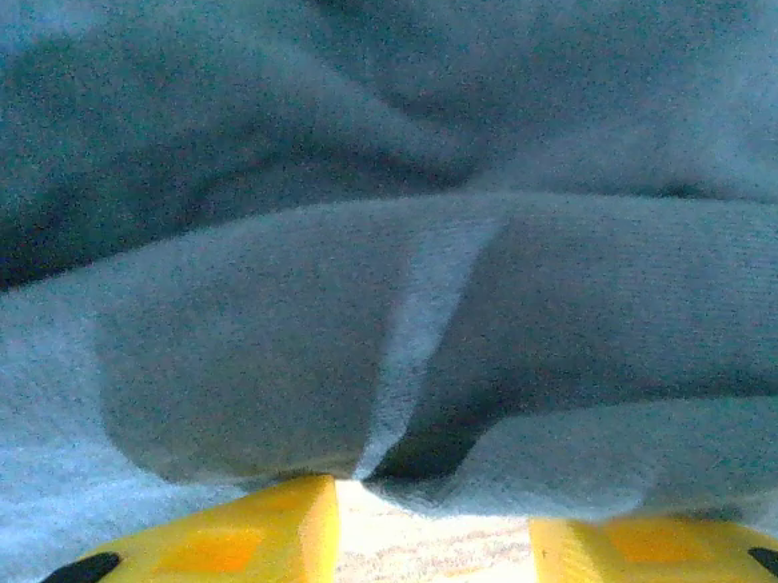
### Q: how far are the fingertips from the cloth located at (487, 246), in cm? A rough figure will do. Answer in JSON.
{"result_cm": 5}

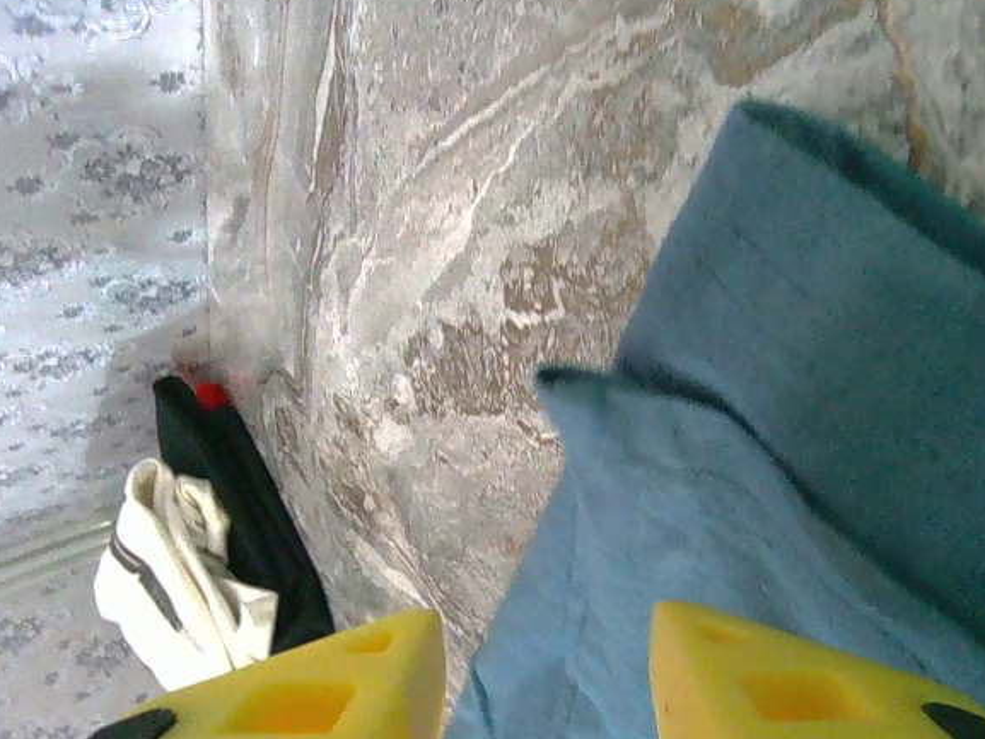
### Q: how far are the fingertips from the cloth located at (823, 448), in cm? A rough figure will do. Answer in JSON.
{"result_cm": 5}

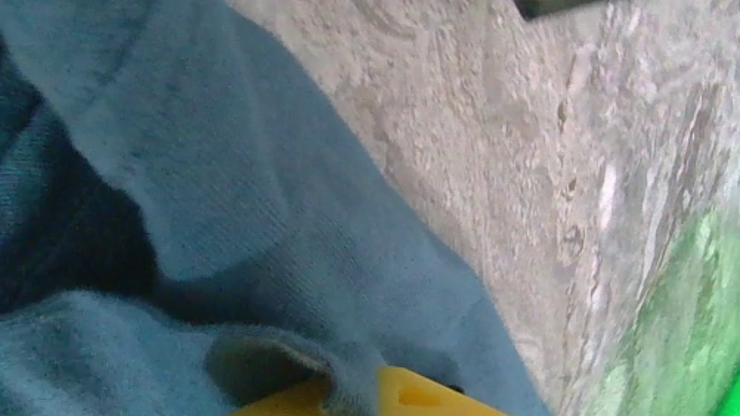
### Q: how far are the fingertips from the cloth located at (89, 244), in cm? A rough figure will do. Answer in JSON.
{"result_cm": 5}

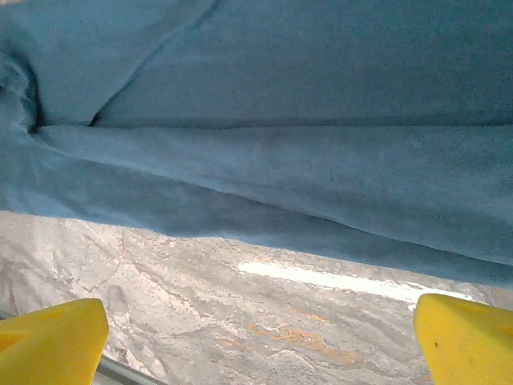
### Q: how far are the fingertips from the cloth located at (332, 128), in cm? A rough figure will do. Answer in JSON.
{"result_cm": 11}

